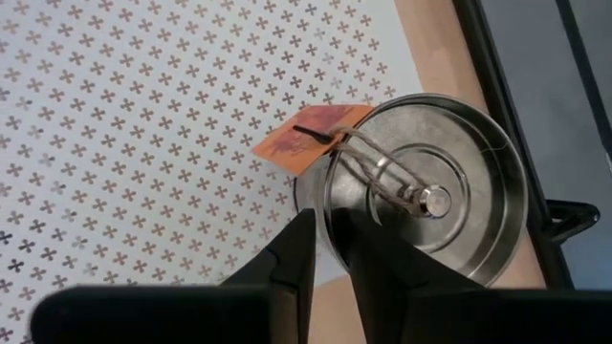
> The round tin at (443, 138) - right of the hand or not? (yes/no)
Yes
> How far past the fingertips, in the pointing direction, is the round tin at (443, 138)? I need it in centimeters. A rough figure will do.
Projected onto the approach axis, the distance from the fingertips to the round tin at (443, 138) comes to 2 centimeters.
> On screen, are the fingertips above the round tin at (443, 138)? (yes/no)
No.
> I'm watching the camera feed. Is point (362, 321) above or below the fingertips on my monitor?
In the picture, point (362, 321) is below the fingertips.
